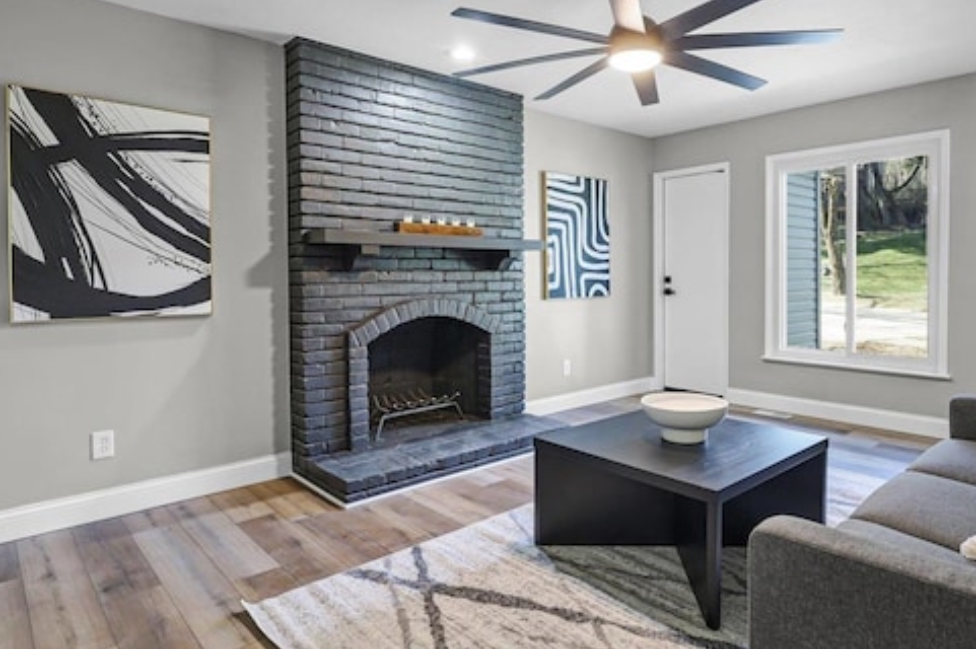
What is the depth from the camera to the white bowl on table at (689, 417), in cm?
232.8
